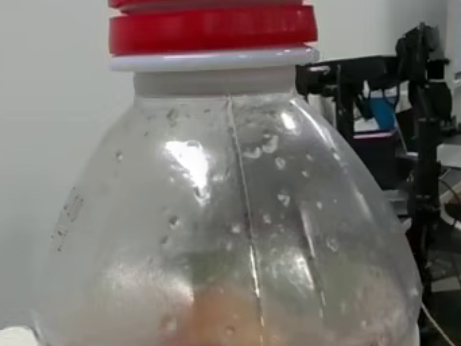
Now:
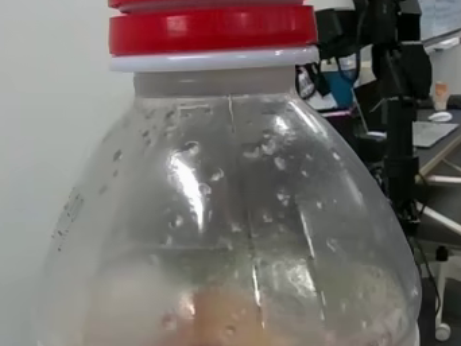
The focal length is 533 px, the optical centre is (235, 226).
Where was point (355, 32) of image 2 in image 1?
[396, 71]
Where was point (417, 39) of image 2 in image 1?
[441, 78]
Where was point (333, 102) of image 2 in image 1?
[376, 126]
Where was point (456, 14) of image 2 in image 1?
out of view
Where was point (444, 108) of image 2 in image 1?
out of view
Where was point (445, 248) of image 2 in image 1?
out of view
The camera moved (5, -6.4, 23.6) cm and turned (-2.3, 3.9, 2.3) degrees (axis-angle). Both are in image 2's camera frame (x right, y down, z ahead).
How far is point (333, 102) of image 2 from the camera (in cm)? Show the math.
Match in image 1: (376, 126)
Lens distortion: small
Corrected for the turn = (376, 126) rotated by (2.3, -3.9, -2.3) degrees = (334, 101)
Disparity in x = 334 - 333 = 1 px, too small to triangulate
Depth ≈ 223.9 cm
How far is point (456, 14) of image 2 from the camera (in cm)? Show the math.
Match in image 1: out of view, so can't triangulate
Depth ≈ 341.5 cm
